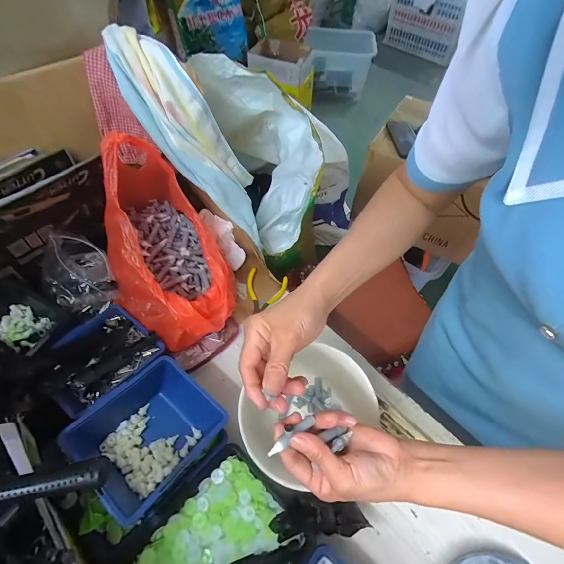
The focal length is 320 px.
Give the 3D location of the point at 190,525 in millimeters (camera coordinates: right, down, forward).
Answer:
(-101, 268, 349)

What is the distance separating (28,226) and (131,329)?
19.7 cm

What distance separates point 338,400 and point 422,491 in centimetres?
19.1

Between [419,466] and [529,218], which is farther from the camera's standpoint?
[419,466]

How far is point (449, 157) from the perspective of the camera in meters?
0.276

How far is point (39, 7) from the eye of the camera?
0.370 m

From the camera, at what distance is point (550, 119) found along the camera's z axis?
0.597 feet

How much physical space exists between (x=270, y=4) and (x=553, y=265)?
82.58 inches

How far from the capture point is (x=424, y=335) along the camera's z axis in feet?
1.865

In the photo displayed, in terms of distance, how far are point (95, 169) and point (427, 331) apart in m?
0.589

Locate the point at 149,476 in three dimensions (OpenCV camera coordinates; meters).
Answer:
(-0.152, 0.223, 0.363)

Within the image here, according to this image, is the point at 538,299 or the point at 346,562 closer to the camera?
the point at 538,299

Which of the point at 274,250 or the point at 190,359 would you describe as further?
the point at 274,250

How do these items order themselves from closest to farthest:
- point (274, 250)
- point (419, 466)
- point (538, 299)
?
1. point (538, 299)
2. point (419, 466)
3. point (274, 250)

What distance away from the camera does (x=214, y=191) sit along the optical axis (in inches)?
20.33

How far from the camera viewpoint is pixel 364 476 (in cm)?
25.6

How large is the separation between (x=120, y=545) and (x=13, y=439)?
6.11 inches

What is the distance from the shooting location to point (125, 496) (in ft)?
1.129

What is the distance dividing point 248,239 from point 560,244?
0.424m

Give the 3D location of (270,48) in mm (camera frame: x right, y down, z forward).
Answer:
(-63, -1263, 1716)

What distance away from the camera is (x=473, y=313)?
0.397 metres

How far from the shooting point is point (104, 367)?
446mm

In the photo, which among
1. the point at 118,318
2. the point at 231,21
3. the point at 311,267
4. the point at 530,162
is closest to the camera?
the point at 530,162
